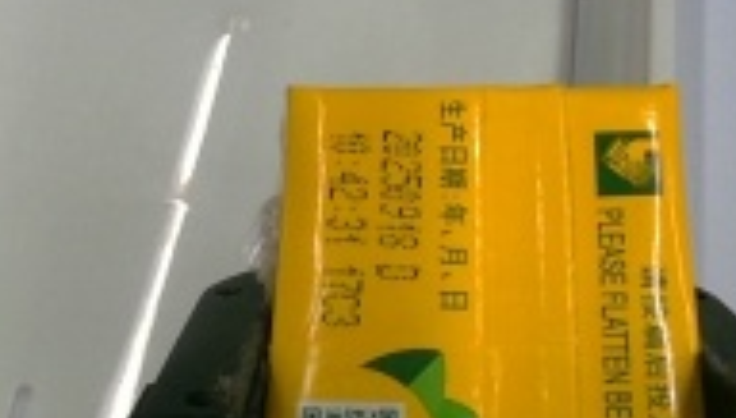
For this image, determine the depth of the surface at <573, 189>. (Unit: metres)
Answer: 0.087 metres.
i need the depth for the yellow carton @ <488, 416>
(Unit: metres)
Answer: 0.078 metres.
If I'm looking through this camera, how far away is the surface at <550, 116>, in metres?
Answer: 0.090 metres.
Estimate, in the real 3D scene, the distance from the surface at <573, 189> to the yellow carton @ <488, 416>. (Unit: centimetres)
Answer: 2.5 centimetres.
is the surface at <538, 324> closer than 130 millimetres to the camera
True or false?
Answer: True.
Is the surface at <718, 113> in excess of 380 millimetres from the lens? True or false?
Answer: False.
